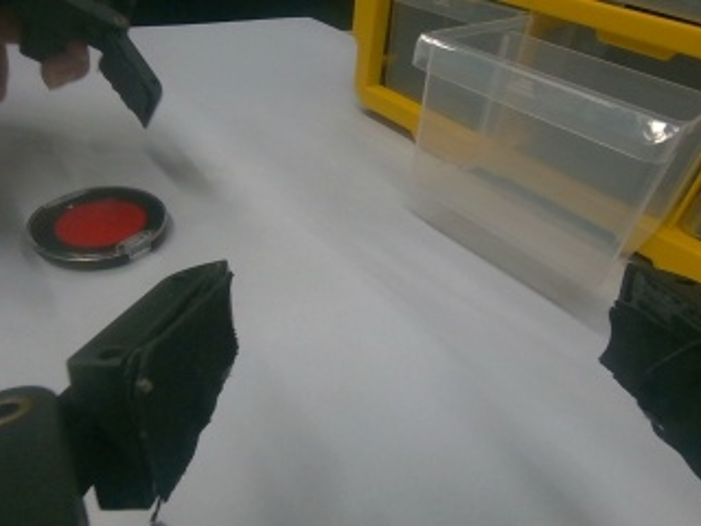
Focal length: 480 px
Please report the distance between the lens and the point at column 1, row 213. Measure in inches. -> Roughly 9.9in.
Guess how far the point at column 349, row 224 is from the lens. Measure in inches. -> Roughly 10.7in.
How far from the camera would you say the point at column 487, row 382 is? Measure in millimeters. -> Roughly 193mm.
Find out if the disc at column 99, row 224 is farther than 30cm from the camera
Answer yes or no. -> No.
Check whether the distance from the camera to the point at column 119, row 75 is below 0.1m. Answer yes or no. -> No.
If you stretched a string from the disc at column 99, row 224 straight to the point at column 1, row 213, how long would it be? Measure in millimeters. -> Roughly 59mm.
